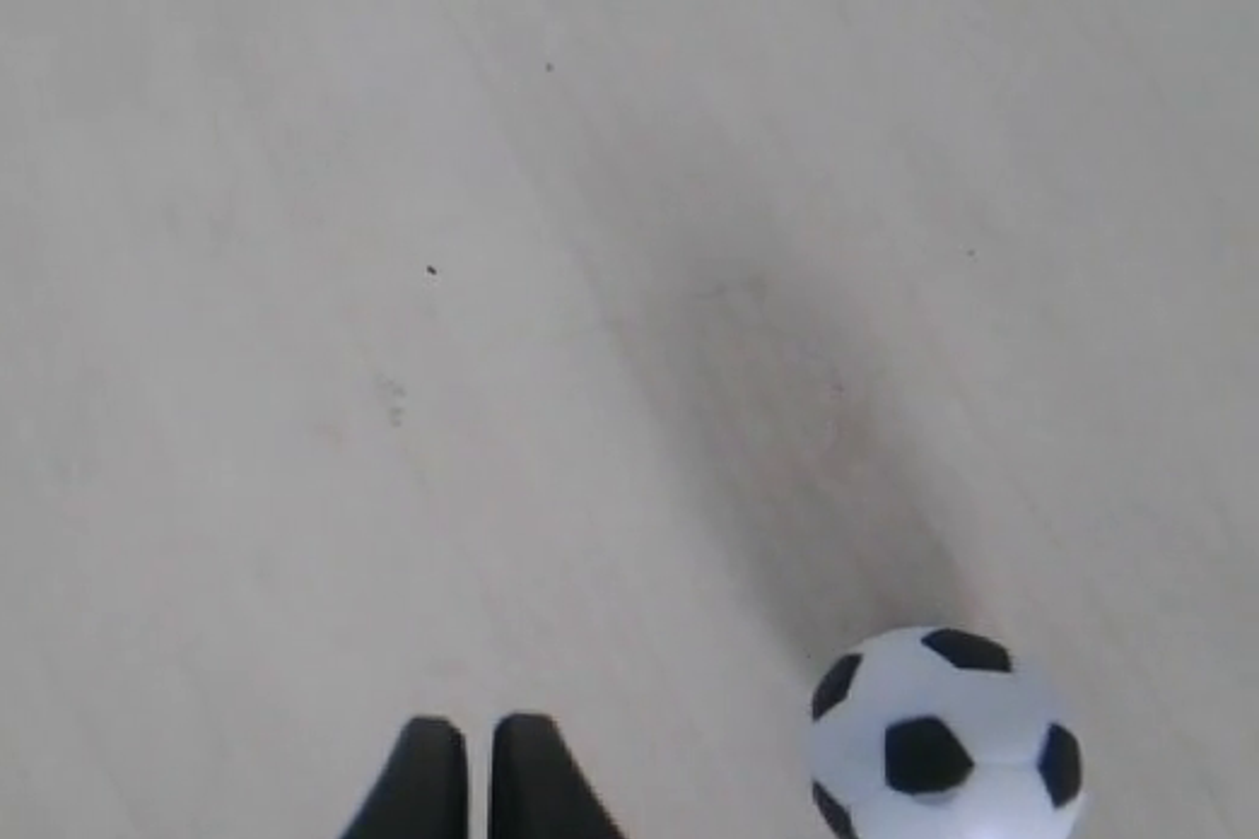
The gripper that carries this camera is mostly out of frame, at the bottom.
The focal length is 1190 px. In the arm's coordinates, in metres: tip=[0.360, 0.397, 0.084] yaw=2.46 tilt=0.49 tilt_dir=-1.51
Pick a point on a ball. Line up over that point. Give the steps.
Ball: at (946, 758)
Spot straight below the gripper: (635, 679)
Offset right in the picture ≈ 0.045 m
Offset up in the picture ≈ 0.000 m
Picture right, in the arm's axes = (cos(yaw), sin(yaw)) = (cos(2.46), sin(2.46)) = (-0.777, 0.630)
Picture up, in the arm's axes = (-sin(yaw), cos(yaw)) = (-0.630, -0.777)
Move = offset right * picture right + offset up * picture up = 0.045 * (-0.777, 0.630) + 0.000 * (-0.630, -0.777) = (-0.035, 0.028) m
New position = tip + move = (0.360, 0.397) + (-0.035, 0.028) = (0.325, 0.425) m
Length of the move = sqrt((-0.035)^2 + 0.028^2) = 0.045 m
Lined up before the move (within 0.02 m)? 0.045 >= 0.02, so no
